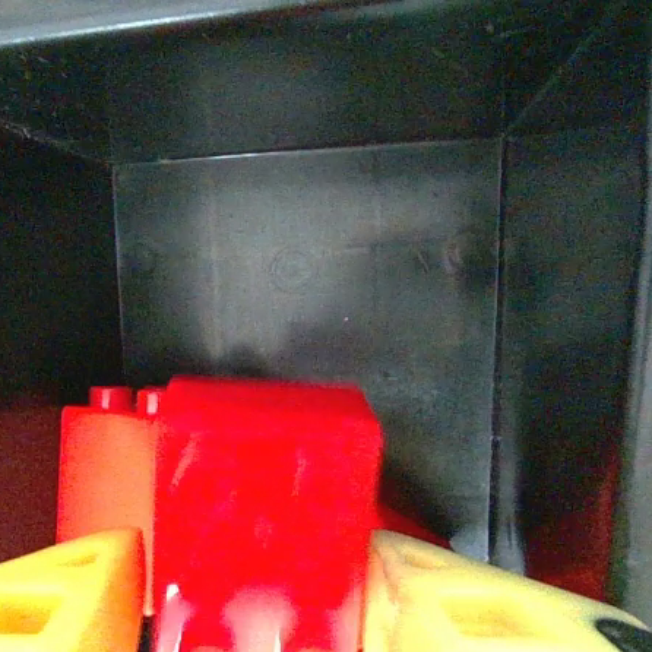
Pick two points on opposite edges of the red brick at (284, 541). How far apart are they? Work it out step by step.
Actual span ≈ 3.0 cm
Edges: (154, 539), (369, 543)
Span in pixels = √((369 - 154)² + (543 - 539)²) = 215 px
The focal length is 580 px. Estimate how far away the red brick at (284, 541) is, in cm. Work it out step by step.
Distance from the camera = focal length · actual span / span in pixels = 580 · 3.0 / 215 = 8.1 cm
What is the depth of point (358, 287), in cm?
14.3
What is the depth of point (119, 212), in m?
0.156
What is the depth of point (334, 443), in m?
0.077
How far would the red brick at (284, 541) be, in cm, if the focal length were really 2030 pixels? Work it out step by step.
Distance from the camera = focal length · actual span / span in pixels = 2030 · 3.0 / 215 = 28.3 cm
